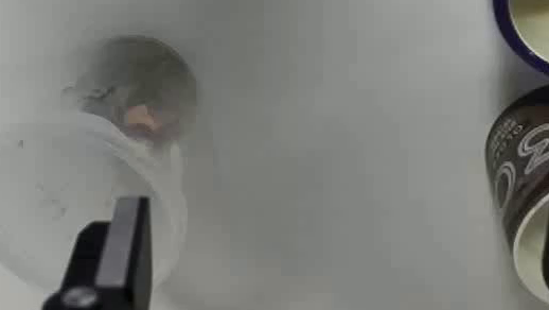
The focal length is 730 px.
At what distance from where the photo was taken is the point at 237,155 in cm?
46.3

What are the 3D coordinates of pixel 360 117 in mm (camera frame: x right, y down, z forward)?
(51, -23, 442)

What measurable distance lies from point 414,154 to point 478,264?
96 millimetres

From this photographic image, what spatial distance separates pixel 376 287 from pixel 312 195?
87 millimetres

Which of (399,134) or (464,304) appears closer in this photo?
(399,134)

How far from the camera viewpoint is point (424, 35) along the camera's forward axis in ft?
1.348

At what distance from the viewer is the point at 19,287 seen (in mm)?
541

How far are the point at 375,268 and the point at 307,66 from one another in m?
0.157

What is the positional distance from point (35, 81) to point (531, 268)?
0.994 feet

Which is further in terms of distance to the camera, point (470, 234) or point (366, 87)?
point (470, 234)

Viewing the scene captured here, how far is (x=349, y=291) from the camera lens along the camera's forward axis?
51.7 cm

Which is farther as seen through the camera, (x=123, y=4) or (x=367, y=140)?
(x=367, y=140)

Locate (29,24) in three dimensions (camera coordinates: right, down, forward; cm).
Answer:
(-14.8, -7.8, 42.3)

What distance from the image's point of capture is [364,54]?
1.377 feet

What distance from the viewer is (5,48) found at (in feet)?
1.419

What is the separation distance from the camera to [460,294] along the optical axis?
509 mm

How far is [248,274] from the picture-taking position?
516 millimetres

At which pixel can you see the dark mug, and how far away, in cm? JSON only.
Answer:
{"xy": [532, 147], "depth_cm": 38.4}
